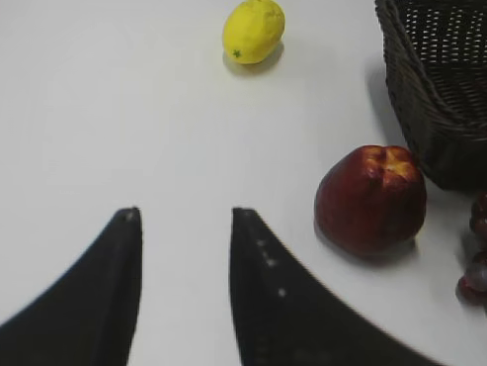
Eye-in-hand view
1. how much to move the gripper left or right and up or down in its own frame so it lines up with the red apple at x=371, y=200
Move the gripper 0.124 m right and 0.091 m down.
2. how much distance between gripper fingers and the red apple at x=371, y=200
It measures 0.235 m.
